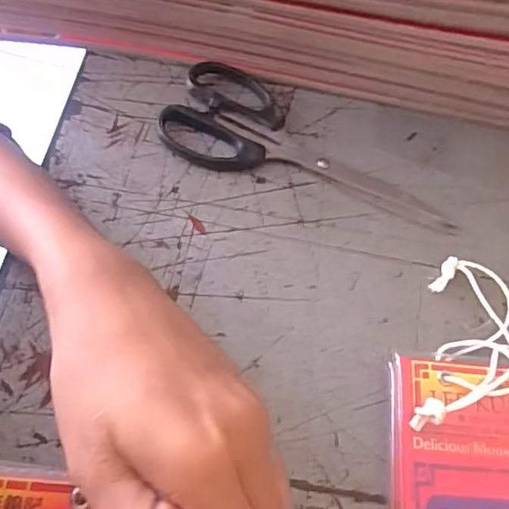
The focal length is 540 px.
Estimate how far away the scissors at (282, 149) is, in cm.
34.9
